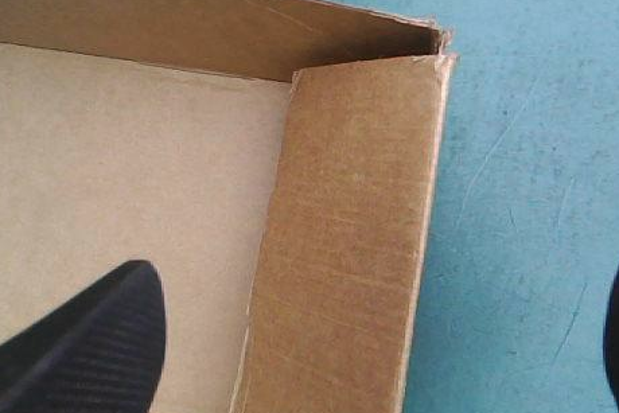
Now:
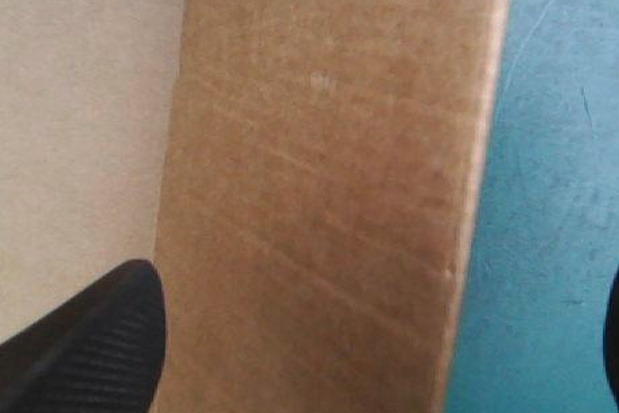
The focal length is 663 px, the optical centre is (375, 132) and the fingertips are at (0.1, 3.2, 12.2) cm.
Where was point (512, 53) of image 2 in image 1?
[465, 186]
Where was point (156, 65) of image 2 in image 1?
[249, 190]
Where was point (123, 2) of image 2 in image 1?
[232, 152]
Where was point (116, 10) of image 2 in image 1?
[228, 157]
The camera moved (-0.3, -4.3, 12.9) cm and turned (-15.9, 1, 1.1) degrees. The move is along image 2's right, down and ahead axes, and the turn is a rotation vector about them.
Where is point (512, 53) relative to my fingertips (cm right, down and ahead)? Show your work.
Same point in image 1: (465, 186)
Lens distortion: small
Corrected for the turn = (465, 186) rotated by (15.9, -1, -1.1) degrees = (454, -1)
Parallax in x = 454 - 512 = -58 px
Pixels from centre = 454 - 375 = 79 px
Depth = (focal length · move right - pixels from centre · move ahead) / parallax = (663 · (-0.3) - 79 · 12.9) / (-58) = (-198.9 - 1019.1) / (-58) = -1218 / (-58) = 21.0 cm
Right of the camera = (x - centre x) · depth / focal length = (512 - 375) · 21.0 / 663 = 4.3 cm
Down from the camera = (y - centre y) · depth / focal length = (53 - 132) · 21.0 / 663 = -2.5 cm
From the fingertips = (right, down, depth) - fingertips = (4.3, -2.5, 21.0) - (0.1, 3.2, 12.2) = (4.2, -5.7, 8.8) cm
Would closing now pinch that exact spot? no
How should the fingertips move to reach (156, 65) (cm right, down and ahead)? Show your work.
Same point in image 1: (249, 190)
Lens distortion: small
Corrected for the turn = (249, 190) rotated by (15.9, -1, -1.1) degrees = (234, 7)
Parallax in x = 234 - 156 = 78 px
Pixels from centre = 234 - 375 = -141 px
Depth = (focal length · move right - pixels from centre · move ahead) / parallax = (663 · (-0.3) - (-141) · 12.9) / 78 = (-198.9 - (-1818.9)) / 78 = 1620 / 78 = 20.8 cm
Right of the camera = (x - centre x) · depth / focal length = (156 - 375) · 20.8 / 663 = -6.9 cm
Down from the camera = (y - centre y) · depth / focal length = (65 - 132) · 20.8 / 663 = -2.1 cm
From the fingertips = (right, down, depth) - fingertips = (-6.9, -2.1, 20.8) - (0.1, 3.2, 12.2) = (-7.0, -5.3, 8.6) cm
Would closing now pinch that exact spot? no
